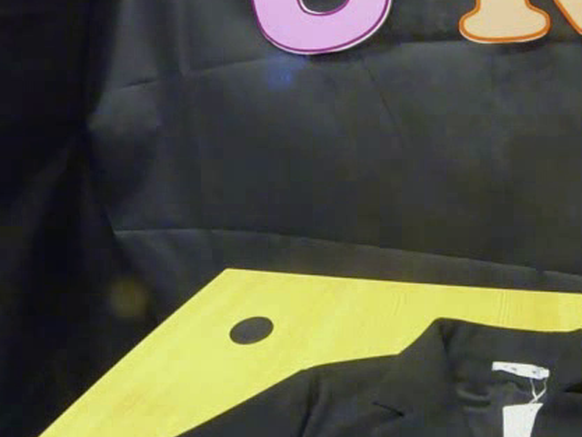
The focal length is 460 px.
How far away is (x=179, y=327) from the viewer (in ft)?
1.857

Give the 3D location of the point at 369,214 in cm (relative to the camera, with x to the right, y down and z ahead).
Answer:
(12.7, -1.0, 74.8)

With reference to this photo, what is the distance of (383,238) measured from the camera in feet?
2.452

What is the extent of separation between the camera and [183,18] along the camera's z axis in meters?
0.824

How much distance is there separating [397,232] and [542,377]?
1.396ft

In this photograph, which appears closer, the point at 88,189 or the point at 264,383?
the point at 264,383

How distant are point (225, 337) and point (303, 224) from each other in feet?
1.161

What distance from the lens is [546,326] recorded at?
1.361 ft

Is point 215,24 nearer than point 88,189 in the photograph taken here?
Yes

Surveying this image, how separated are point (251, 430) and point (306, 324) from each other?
0.601ft

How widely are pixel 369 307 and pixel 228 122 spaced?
19.90 inches

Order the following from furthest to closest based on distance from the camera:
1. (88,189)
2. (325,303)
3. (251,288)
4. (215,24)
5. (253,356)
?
1. (88,189)
2. (215,24)
3. (251,288)
4. (325,303)
5. (253,356)

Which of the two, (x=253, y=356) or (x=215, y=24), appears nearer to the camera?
(x=253, y=356)

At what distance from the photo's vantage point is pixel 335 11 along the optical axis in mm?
657

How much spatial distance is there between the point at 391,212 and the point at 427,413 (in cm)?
44.4

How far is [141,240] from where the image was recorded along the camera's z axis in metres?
1.102

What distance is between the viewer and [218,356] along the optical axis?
488mm

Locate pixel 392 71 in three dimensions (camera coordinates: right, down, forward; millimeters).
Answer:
(137, -250, 641)

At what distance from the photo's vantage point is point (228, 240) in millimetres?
952

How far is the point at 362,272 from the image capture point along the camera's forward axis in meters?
0.795

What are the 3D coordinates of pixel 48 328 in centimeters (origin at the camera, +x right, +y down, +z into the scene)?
(-53.7, 23.0, 86.9)

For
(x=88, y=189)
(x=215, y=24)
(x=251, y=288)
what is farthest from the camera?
(x=88, y=189)

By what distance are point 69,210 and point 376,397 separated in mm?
849
